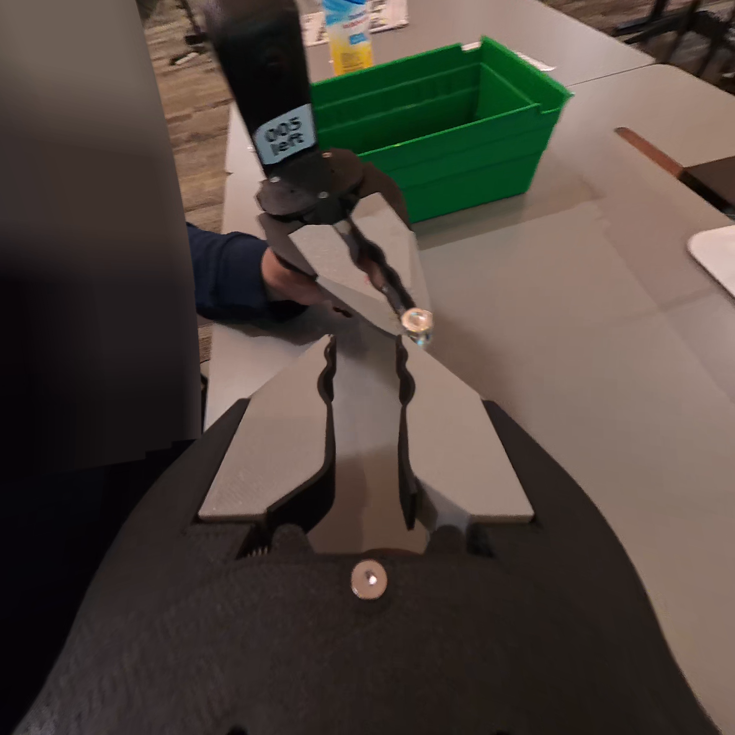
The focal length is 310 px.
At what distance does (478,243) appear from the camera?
36.8cm

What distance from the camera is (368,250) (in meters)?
0.194

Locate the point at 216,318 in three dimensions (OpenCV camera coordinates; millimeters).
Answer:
(-177, -57, 362)

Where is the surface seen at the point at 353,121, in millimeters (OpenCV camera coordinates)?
(-20, -361, 453)

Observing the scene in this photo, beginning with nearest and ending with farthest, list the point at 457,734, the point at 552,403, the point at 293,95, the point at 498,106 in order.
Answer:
the point at 457,734 → the point at 293,95 → the point at 552,403 → the point at 498,106

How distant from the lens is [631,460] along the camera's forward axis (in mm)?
231

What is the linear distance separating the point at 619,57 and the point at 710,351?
0.627 metres

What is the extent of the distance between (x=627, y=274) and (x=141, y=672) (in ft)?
1.396

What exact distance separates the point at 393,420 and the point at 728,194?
463 millimetres

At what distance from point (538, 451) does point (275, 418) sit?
7.0 cm

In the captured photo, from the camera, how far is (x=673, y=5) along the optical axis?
2365 millimetres

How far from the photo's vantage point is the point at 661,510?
21.3 centimetres

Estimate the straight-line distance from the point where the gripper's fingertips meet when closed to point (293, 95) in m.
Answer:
0.149

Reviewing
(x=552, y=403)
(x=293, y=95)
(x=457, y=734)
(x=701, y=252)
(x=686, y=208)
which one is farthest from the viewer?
(x=686, y=208)

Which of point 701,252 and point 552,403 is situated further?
point 701,252

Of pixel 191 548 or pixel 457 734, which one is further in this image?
pixel 191 548

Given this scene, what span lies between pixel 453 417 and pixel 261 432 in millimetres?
53

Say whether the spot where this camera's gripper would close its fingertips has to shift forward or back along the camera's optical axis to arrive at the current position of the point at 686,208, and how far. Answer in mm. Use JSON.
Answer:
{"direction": "forward", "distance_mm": 195}

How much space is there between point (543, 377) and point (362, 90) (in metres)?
0.455

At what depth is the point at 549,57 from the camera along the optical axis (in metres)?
0.587

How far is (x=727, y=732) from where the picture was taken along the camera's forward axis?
16.2cm

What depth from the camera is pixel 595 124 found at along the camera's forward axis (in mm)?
456

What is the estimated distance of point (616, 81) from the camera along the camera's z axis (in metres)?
0.507

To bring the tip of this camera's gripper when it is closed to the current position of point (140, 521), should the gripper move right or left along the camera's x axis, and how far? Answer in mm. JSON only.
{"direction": "left", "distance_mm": 45}

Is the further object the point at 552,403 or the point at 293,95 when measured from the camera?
the point at 552,403

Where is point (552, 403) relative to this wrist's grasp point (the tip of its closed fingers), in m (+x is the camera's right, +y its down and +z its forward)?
(0.157, 0.045, 0.108)

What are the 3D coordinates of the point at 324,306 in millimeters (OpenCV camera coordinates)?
(-49, -70, 353)
